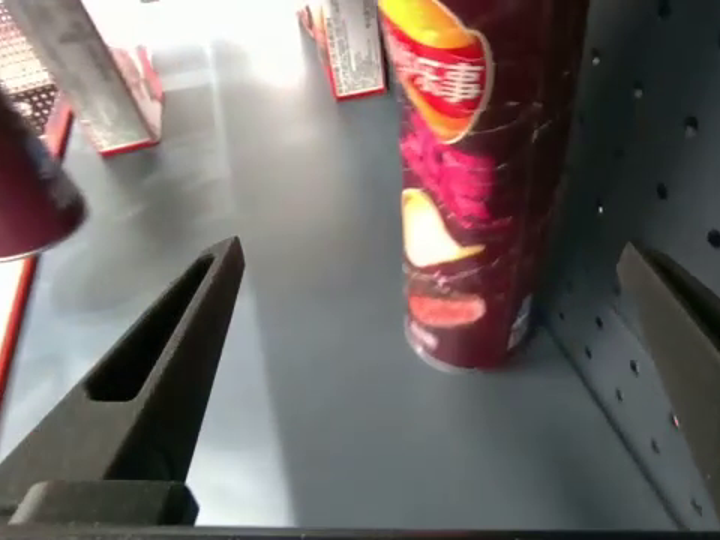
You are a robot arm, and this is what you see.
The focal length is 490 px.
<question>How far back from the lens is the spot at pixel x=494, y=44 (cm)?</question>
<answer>13.2 cm</answer>
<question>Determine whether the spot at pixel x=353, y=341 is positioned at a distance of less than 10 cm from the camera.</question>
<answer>no</answer>
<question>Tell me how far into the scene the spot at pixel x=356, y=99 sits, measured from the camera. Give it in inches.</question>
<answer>17.7 in</answer>
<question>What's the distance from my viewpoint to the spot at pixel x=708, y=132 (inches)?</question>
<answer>5.3 in</answer>
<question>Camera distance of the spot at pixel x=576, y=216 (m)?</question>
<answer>0.213 m</answer>
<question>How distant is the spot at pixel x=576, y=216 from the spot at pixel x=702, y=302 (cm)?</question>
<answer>13.0 cm</answer>
